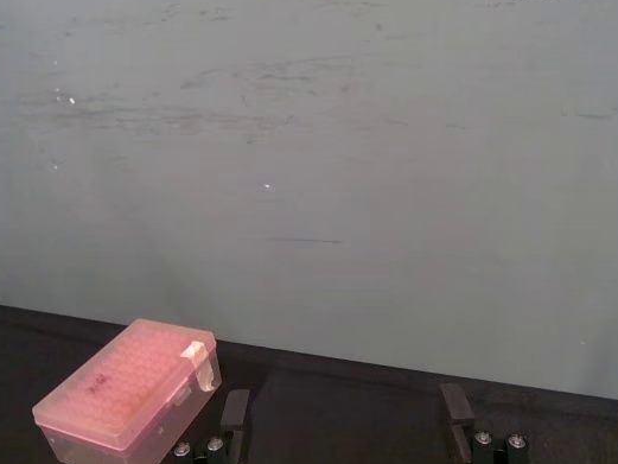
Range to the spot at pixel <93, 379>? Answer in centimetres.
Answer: I'd say 35.3 cm.
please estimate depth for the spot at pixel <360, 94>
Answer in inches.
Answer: Around 23.2 in.
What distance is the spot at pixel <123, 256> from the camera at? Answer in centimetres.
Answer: About 86.1 cm from the camera.
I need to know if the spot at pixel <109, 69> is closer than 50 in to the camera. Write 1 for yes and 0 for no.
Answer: 1
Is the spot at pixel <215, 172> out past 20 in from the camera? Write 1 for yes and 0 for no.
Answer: 1
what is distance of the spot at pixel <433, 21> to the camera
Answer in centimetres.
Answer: I'd estimate 52.5 cm.
